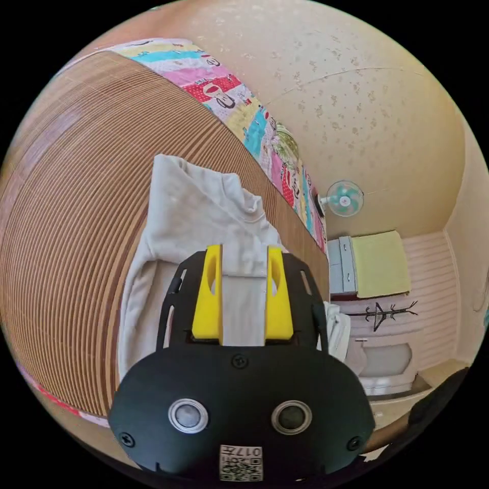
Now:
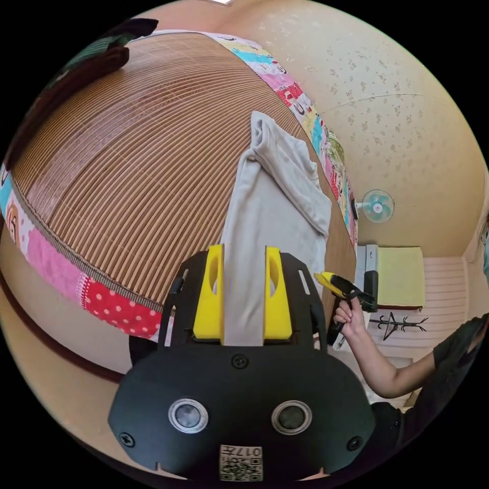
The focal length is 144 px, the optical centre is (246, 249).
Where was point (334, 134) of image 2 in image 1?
[283, 126]
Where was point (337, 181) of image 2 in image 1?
[291, 181]
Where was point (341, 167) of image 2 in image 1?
[295, 163]
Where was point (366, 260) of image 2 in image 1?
[340, 253]
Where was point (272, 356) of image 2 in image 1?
on the gripper
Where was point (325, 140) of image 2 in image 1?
[271, 134]
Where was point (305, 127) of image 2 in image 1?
[232, 124]
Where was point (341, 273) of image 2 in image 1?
hidden
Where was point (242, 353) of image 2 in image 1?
on the gripper
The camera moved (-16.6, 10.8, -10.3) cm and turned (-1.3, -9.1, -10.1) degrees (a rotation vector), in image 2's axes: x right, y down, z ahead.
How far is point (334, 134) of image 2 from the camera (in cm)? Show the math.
Same point in image 1: (283, 126)
Lens distortion: too large to triangulate
Depth by eye: about 76.2 cm
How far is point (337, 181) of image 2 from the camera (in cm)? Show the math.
Same point in image 1: (291, 181)
Lens distortion: too large to triangulate
Depth by eye: about 75.4 cm
